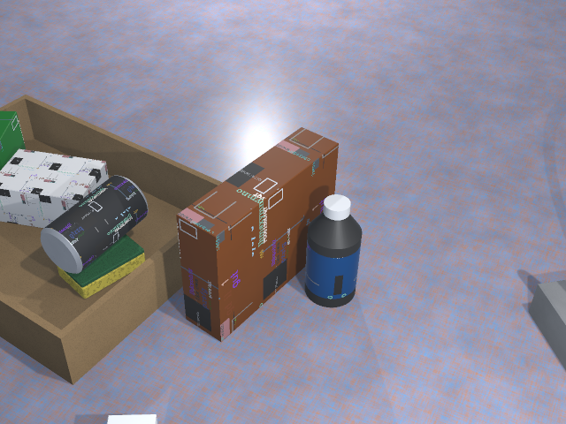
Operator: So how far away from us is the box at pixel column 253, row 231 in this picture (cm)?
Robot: 79.3 cm
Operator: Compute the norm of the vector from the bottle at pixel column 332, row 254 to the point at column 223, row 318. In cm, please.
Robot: 14.1 cm
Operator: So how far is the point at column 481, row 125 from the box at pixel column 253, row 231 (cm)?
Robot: 56.2 cm
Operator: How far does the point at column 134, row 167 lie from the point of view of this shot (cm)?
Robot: 102.6 cm
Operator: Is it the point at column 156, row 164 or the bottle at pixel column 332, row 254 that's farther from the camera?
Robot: the point at column 156, row 164
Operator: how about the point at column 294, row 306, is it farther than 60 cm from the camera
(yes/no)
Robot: yes
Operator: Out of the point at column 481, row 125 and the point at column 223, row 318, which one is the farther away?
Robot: the point at column 481, row 125
